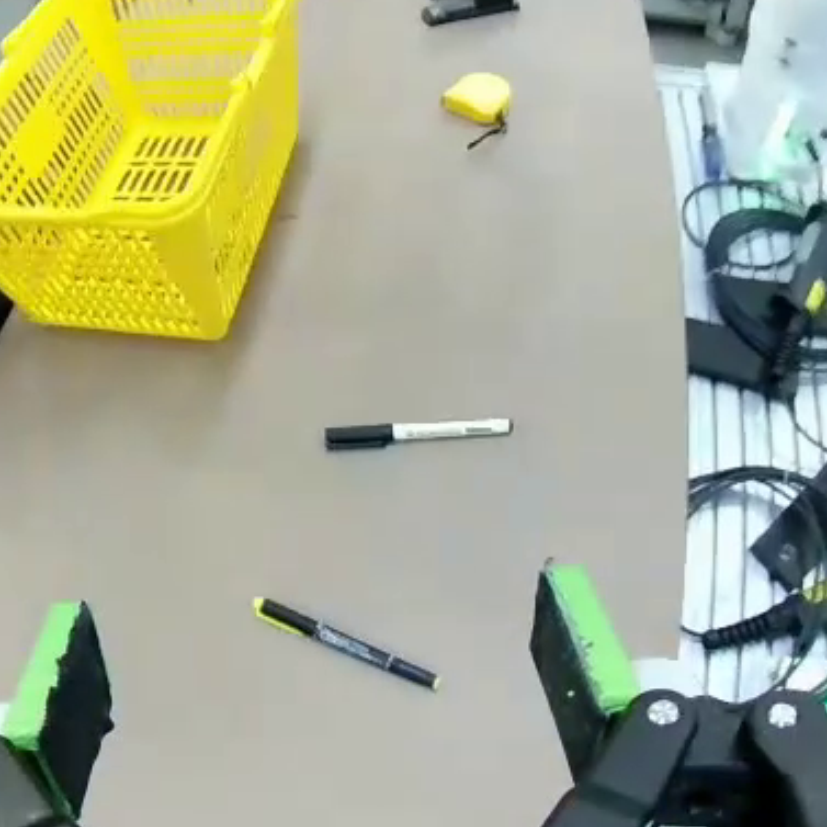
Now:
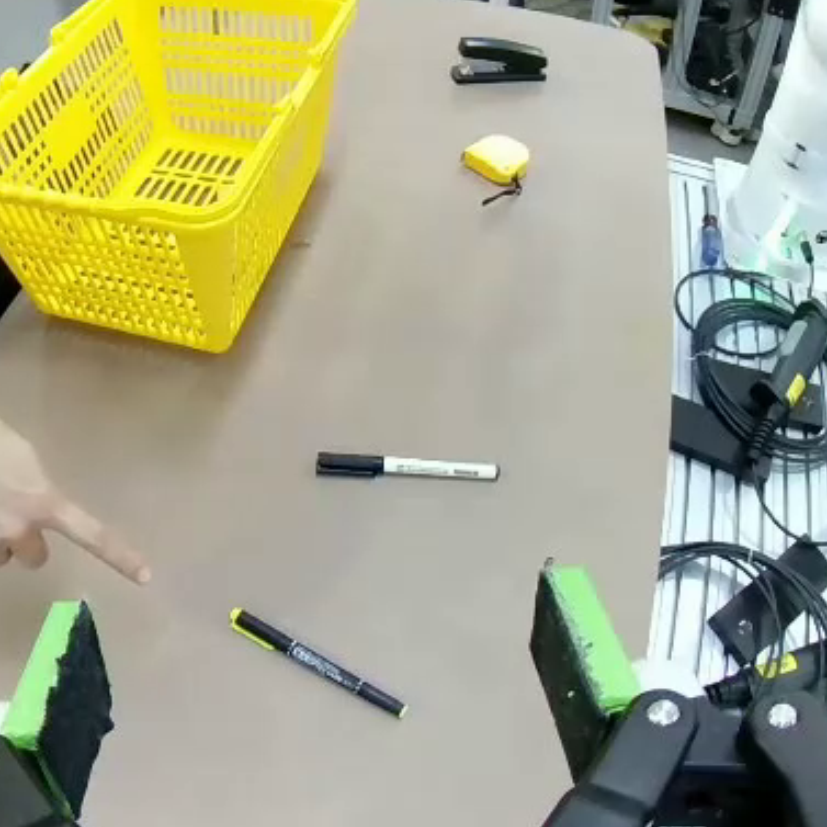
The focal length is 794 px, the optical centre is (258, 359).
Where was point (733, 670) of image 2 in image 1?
[780, 597]
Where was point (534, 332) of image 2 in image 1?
[533, 274]
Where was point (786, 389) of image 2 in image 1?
[805, 298]
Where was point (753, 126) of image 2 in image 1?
[745, 23]
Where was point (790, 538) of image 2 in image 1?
[826, 453]
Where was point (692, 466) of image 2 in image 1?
[717, 388]
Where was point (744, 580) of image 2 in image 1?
[783, 502]
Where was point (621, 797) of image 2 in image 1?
on the gripper
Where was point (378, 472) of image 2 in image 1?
[388, 441]
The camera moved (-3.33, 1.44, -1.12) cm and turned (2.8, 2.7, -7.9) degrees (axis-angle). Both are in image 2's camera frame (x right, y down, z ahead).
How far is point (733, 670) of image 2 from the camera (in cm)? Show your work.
Same point in image 1: (780, 597)
Lens distortion: too large to triangulate
Estimated depth ≈ 58.5 cm
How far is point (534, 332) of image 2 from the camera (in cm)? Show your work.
Same point in image 1: (533, 274)
Lens distortion: too large to triangulate
Estimated depth ≈ 66.1 cm
